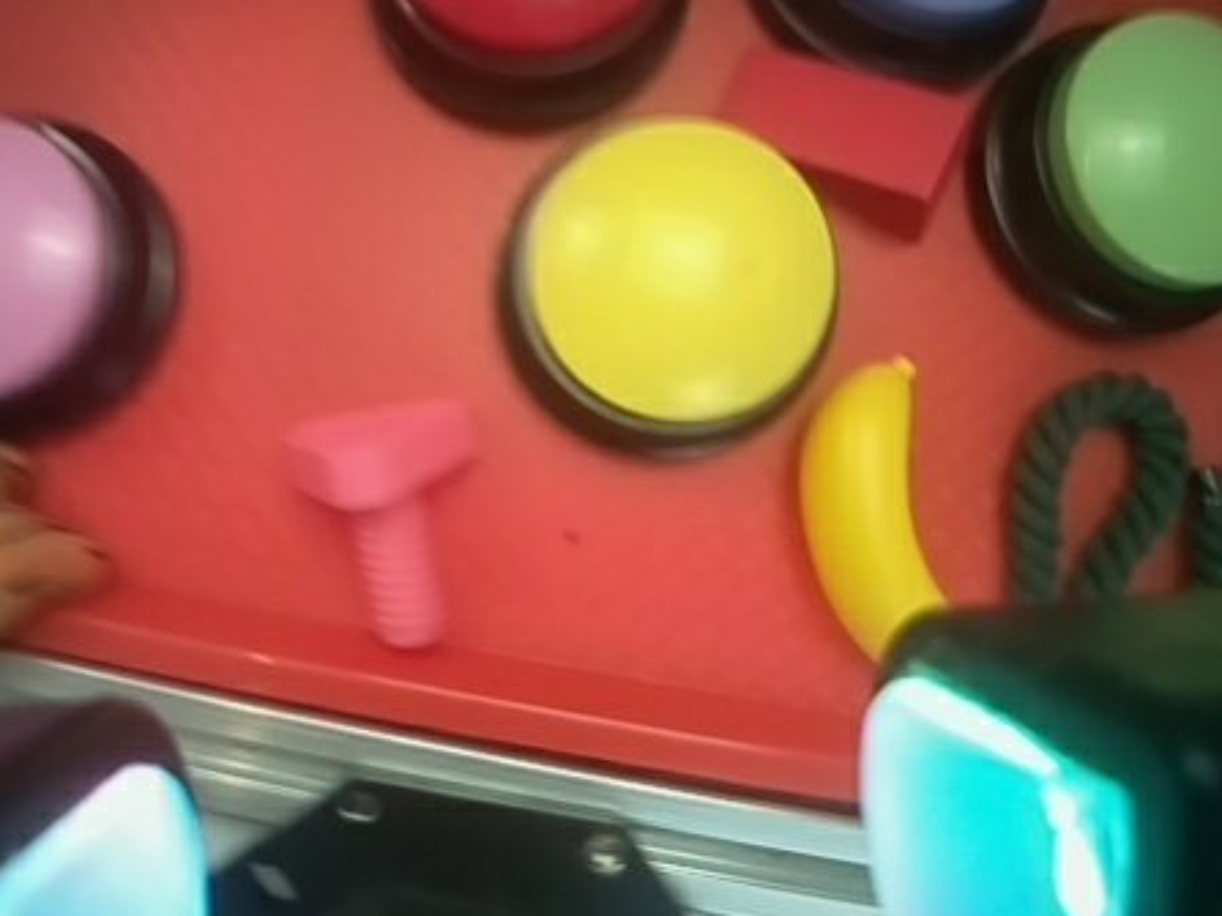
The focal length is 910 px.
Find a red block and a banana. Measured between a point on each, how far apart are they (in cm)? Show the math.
Red block: pixel (889, 132), depth ≈ 22.5 cm
Banana: pixel (865, 548), depth ≈ 22.4 cm
Difference in the image plane ≈ 10.5 cm
Depth difference = 22.5 - 22.4 = 0.1 cm
Straight-line distance = √(difference in the image plane² + depth difference²) = √(10.5² + 0.1²) = 10.5 cm
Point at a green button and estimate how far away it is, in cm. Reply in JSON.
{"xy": [1179, 151], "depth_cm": 21.1}
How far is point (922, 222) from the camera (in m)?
0.229
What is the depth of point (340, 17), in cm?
24.6
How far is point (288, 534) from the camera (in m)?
0.235
